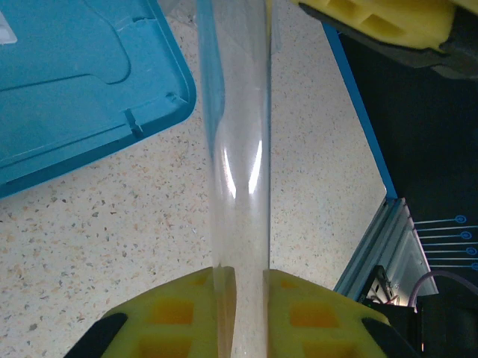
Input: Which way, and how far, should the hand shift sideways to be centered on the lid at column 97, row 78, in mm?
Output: Left 106 millimeters.
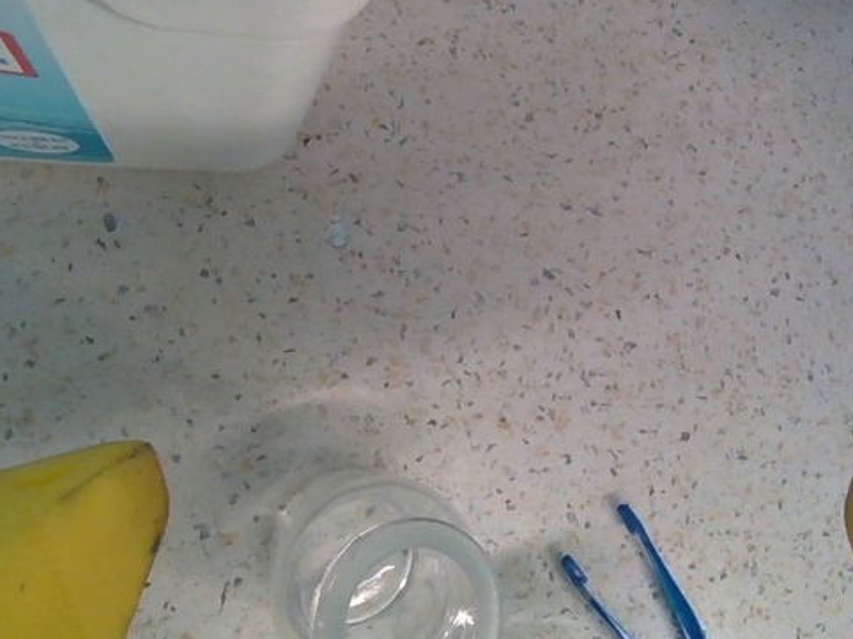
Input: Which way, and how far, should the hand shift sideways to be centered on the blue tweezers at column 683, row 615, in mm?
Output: Right 58 millimeters.
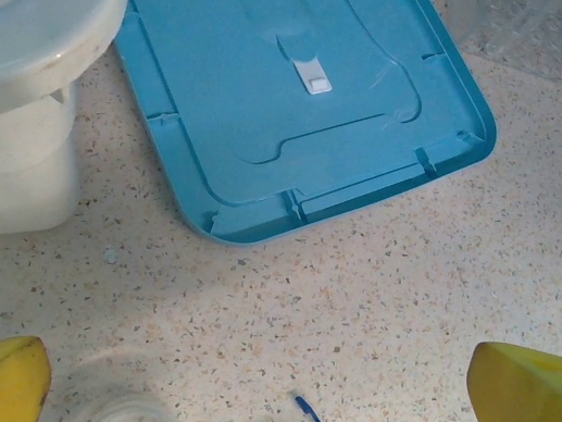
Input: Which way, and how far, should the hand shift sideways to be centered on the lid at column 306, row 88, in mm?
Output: Right 32 millimeters.
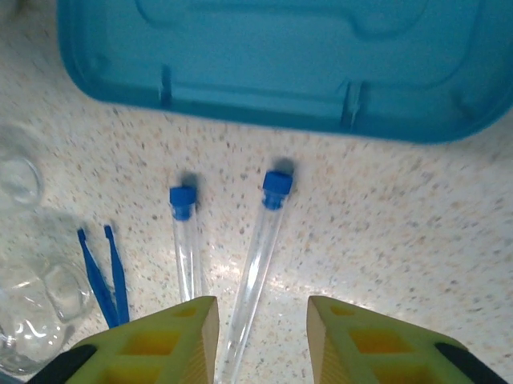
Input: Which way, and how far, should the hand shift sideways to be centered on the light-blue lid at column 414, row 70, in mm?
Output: Right 72 millimeters.
